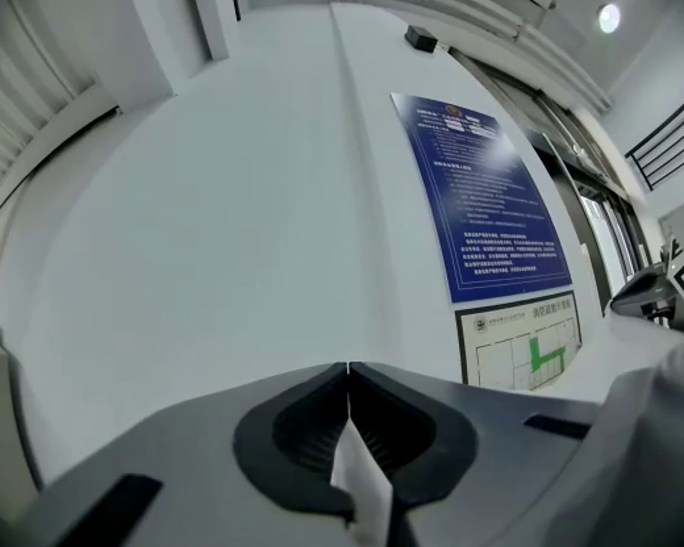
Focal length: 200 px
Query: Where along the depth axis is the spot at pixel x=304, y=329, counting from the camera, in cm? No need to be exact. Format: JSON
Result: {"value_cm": 21}
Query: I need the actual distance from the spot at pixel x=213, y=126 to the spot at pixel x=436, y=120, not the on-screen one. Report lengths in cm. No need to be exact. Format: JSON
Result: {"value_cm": 45}
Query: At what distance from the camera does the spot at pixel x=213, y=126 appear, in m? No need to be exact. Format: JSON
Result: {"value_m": 0.30}
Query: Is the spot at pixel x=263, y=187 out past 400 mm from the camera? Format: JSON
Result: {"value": false}
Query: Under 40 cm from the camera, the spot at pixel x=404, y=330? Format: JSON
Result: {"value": true}
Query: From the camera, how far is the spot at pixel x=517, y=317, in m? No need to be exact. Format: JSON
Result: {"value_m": 0.22}
